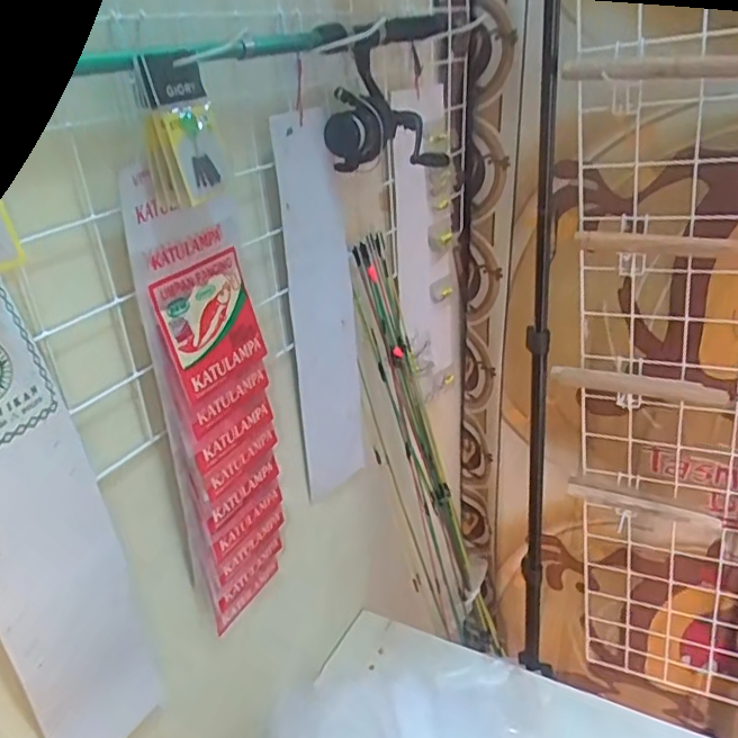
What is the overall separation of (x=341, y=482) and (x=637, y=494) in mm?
393

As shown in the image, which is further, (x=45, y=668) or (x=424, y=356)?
(x=424, y=356)

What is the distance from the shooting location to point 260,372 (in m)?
0.581

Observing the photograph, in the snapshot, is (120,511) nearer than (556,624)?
Yes

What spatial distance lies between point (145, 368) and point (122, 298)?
5.6 cm

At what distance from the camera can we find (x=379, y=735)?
0.721 meters

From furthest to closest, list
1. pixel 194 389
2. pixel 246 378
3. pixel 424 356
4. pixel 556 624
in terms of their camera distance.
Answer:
pixel 556 624 → pixel 424 356 → pixel 246 378 → pixel 194 389

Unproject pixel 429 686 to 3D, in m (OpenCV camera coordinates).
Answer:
(0.071, 0.374, 0.771)

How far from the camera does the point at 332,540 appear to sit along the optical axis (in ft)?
2.744

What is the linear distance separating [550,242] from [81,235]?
53.8 centimetres

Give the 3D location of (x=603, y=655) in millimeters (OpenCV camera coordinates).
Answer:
(386, 471, 1078)

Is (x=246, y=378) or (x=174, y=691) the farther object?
(x=174, y=691)

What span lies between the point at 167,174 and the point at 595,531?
0.906 metres

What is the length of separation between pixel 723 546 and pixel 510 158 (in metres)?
0.648

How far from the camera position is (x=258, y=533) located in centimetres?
63.7

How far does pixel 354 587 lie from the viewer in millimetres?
852

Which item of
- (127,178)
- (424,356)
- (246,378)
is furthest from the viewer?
(424,356)

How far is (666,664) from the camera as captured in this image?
100.8 cm

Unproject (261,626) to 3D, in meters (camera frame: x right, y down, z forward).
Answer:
(-0.126, 0.302, 0.771)

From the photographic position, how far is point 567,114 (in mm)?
729

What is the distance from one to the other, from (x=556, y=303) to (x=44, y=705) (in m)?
0.686

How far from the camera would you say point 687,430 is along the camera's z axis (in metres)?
0.877

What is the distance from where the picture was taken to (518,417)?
103.8 cm
